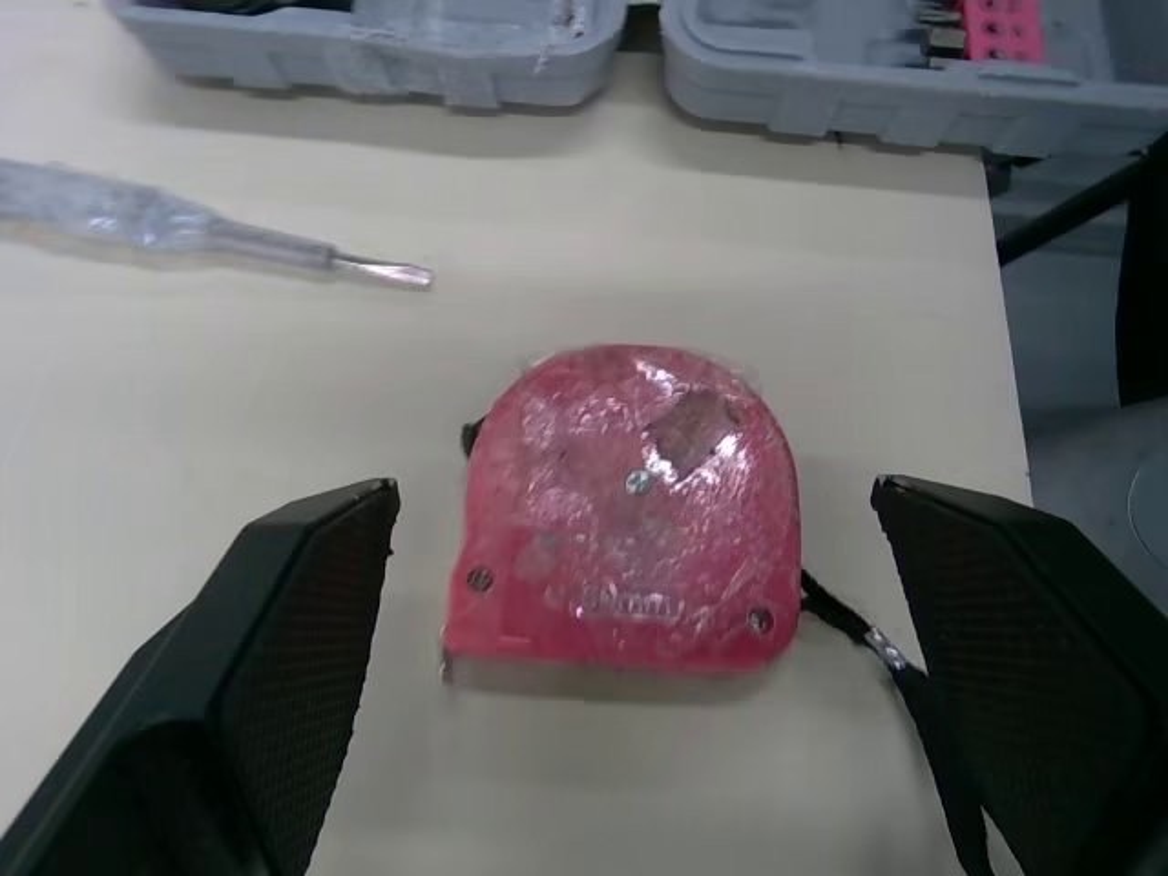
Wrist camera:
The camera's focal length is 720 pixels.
**Question:** Quick check: the red tape measure located at 628,511 wider than 0.13 m? Write 1 for yes and 0 for no.
**Answer:** 0

